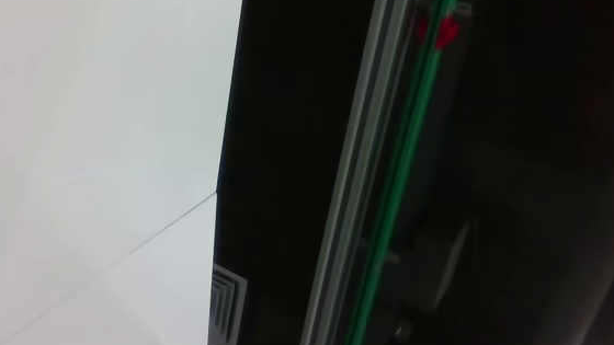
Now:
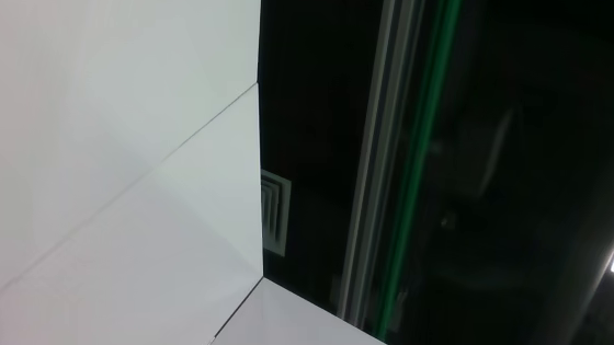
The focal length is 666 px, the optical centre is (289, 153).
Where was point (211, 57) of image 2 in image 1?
[170, 167]
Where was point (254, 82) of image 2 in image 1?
[213, 192]
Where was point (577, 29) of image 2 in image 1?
[531, 154]
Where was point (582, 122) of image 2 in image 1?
[535, 243]
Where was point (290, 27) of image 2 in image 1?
[257, 128]
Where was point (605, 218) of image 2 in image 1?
[556, 341]
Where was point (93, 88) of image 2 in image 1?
[48, 195]
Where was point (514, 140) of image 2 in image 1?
[469, 256]
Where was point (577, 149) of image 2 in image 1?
[529, 270]
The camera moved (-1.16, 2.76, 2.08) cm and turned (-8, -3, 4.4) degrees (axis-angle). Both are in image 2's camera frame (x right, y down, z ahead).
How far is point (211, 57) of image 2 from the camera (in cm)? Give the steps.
Same point in image 1: (170, 167)
Lens distortion: small
Corrected for the turn = (170, 167) rotated by (8, 3, -4.4) degrees = (203, 82)
Disparity in y = 82 − 57 = 25 px
Pixels from centre = 82 − 153 = -71 px
Depth = (focal length × move down − pixels from centre × move ahead) / disparity = (666 × 2.76 − (-71) × 2.08) / 25 = (1838.16 − (-147.68)) / 25 = 1985.84 / 25 = 79.4 cm
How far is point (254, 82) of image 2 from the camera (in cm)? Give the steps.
Same point in image 1: (213, 192)
Lens distortion: small
Corrected for the turn = (213, 192) rotated by (8, 3, -4.4) degrees = (248, 103)
Disparity in y = 103 − 82 = 21 px
Pixels from centre = 103 − 153 = -50 px
Depth = (focal length × move down − pixels from centre × move ahead) / disparity = (666 × 2.76 − (-50) × 2.08) / 21 = (1838.16 − (-104)) / 21 = 1942.16 / 21 = 92.5 cm
